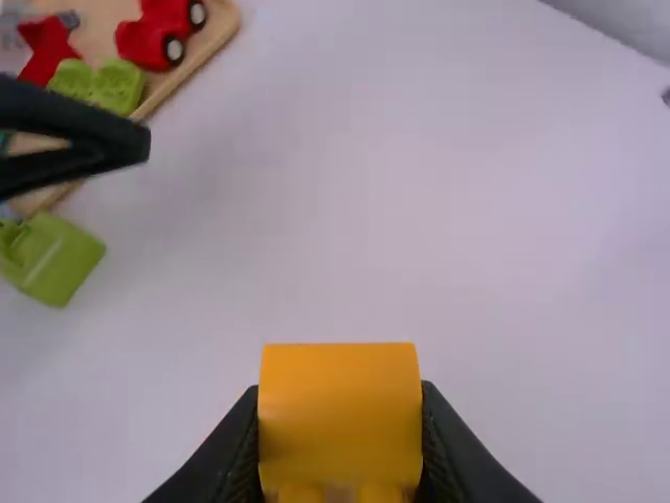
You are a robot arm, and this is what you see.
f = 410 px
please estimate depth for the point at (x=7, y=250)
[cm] About 31.1 centimetres from the camera.
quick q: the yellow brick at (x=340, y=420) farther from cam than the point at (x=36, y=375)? No.
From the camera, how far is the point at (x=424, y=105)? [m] Depth: 0.338 metres.
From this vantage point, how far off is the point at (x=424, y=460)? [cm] 7.6 centimetres, roughly.
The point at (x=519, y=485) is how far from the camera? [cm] Its depth is about 5.5 centimetres.
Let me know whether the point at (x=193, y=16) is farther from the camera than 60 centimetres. No.
